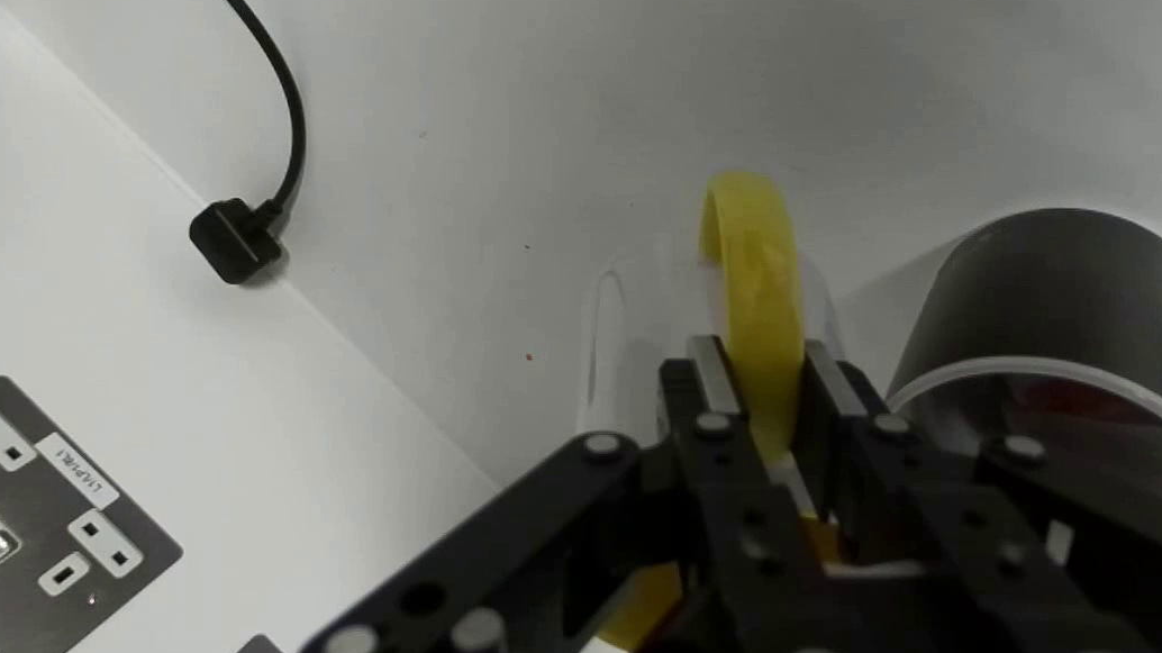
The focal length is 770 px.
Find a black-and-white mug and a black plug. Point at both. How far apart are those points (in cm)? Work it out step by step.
Black-and-white mug: pixel (1063, 322), depth ~ 21.4 cm
Black plug: pixel (229, 234), depth ~ 48.3 cm
Offset across the image ~ 36.7 cm
Depth offset = 48.3 - 21.4 = 26.9 cm
Total distance = sqrt(offset across the image**2 + depth offset**2) = sqrt(36.7**2 + 26.9**2) = 45.5 cm
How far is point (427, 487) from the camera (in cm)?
51.9
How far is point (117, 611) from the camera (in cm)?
40.2
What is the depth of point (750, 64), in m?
0.30
